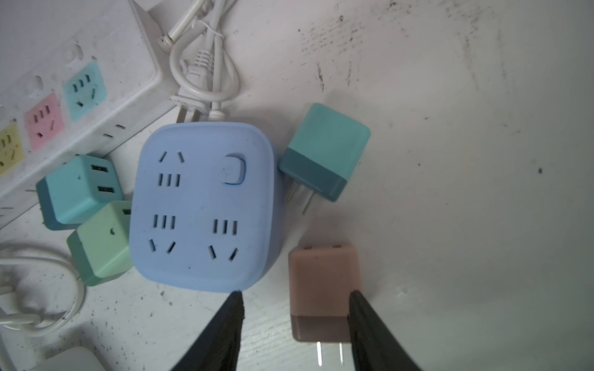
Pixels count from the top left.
A person faces the camera. To push the blue socket cube located at (203, 209) toward the plug, which way should they slide it, their right or left? Format: JSON
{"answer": "left"}
If this photo were flipped vertically, which side of the blue socket cube located at (203, 209) would the plug appear on, right or left? Format: JSON
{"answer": "right"}
